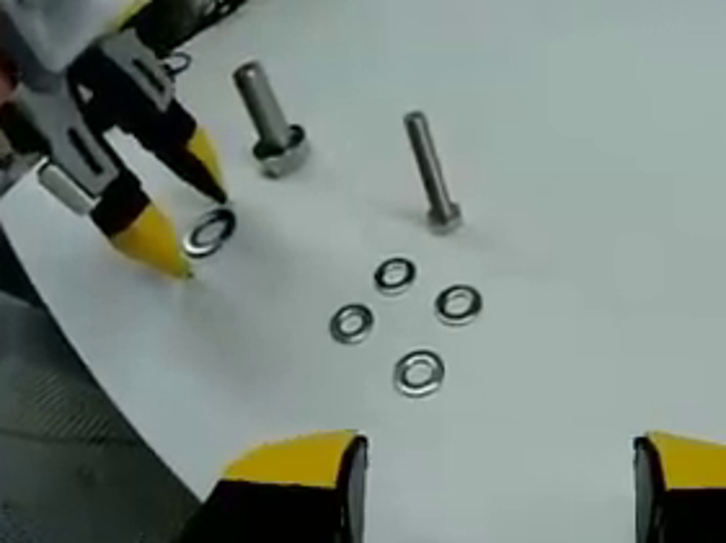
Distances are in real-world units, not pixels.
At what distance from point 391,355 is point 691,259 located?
128 mm

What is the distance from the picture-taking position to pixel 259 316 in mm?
257

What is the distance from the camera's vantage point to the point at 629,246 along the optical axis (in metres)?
0.208

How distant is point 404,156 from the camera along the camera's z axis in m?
0.303

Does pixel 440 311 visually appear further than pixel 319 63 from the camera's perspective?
No

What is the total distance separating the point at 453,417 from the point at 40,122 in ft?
0.717

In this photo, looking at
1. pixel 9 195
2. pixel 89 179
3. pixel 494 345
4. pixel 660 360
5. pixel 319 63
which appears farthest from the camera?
pixel 9 195

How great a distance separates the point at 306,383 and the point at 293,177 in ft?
0.483

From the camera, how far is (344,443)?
0.108 meters

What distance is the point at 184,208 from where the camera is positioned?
0.347m

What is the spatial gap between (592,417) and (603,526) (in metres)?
0.039

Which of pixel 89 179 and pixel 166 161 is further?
pixel 166 161

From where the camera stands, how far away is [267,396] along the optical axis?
22.4cm

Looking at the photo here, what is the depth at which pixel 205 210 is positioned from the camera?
0.336 metres

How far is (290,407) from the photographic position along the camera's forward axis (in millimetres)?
217

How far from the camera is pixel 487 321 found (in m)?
0.211

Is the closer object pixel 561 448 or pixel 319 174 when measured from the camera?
pixel 561 448

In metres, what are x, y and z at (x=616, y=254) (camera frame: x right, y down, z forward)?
(0.104, -0.005, 0.208)

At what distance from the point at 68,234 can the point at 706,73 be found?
18.39 inches

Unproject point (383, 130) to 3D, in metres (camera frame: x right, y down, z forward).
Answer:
(0.012, -0.086, 0.328)

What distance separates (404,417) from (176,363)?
12.1 cm

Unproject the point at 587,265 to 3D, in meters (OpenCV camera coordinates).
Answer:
(0.091, -0.001, 0.210)

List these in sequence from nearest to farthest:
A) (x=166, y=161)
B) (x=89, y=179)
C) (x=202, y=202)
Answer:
1. (x=89, y=179)
2. (x=166, y=161)
3. (x=202, y=202)
